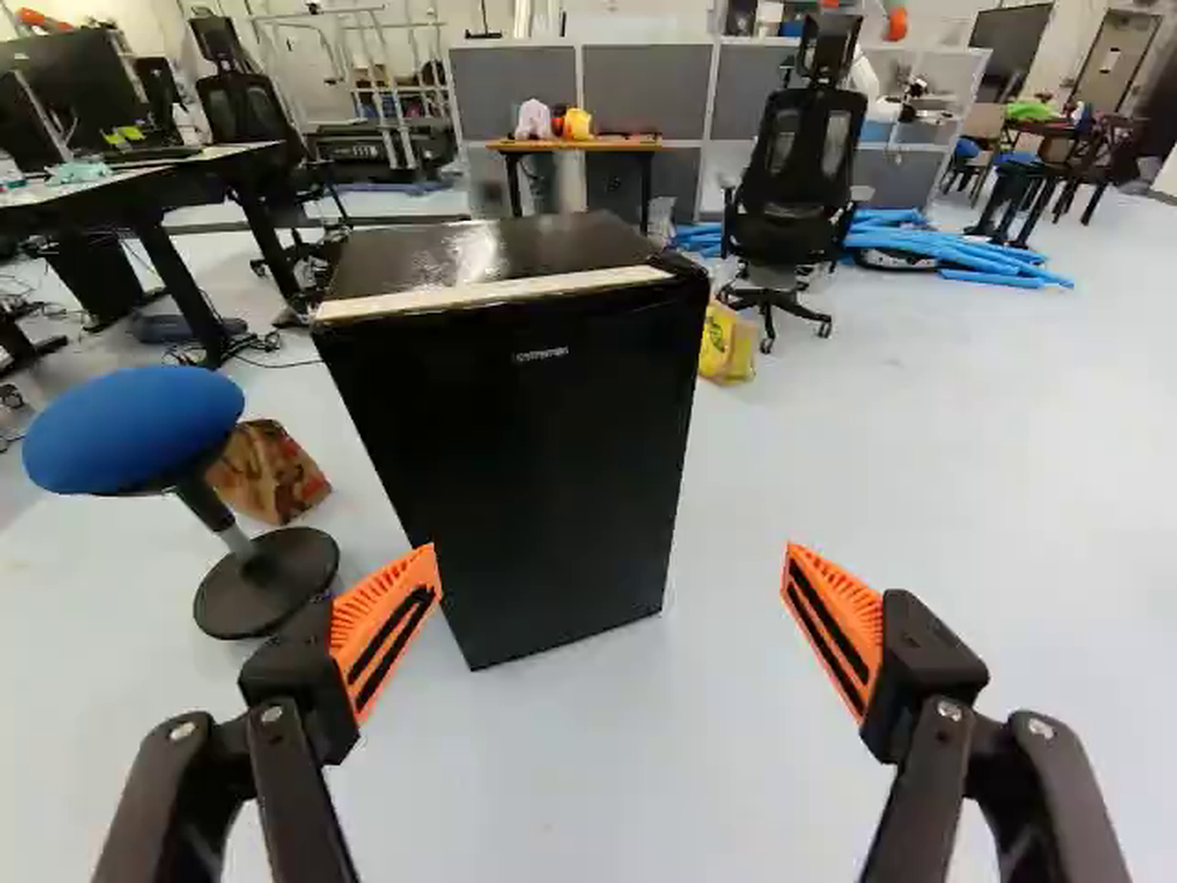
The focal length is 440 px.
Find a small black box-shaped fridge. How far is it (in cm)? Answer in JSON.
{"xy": [525, 433], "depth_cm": 58.1}
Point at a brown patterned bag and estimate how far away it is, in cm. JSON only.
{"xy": [269, 471], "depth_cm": 115.3}
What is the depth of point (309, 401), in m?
1.735
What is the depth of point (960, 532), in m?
1.210
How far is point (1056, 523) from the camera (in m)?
1.235
